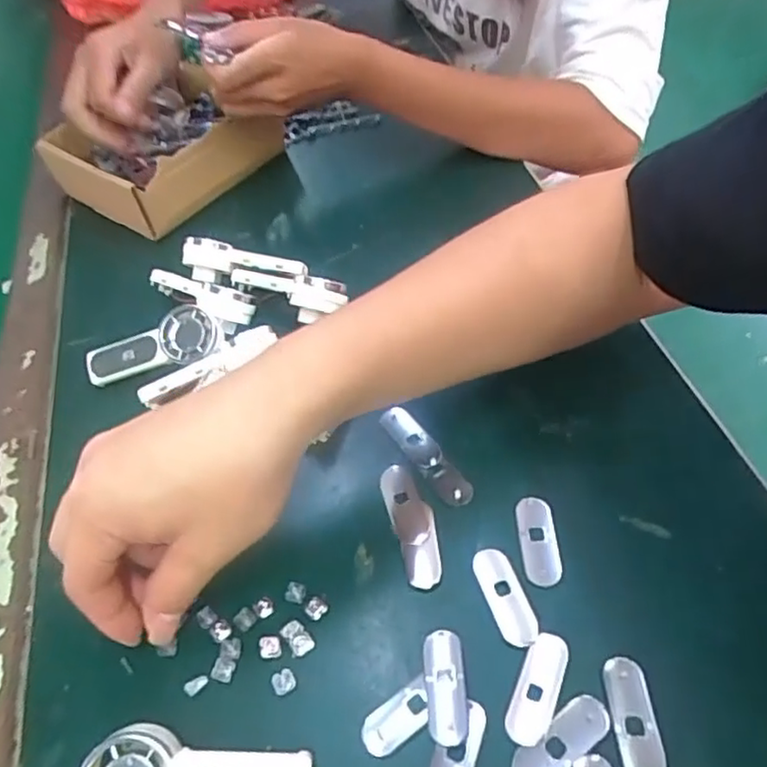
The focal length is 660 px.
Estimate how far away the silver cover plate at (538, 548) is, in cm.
34.9
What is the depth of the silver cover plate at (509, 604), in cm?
33.2
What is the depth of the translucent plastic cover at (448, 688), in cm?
30.8
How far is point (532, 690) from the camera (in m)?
0.301
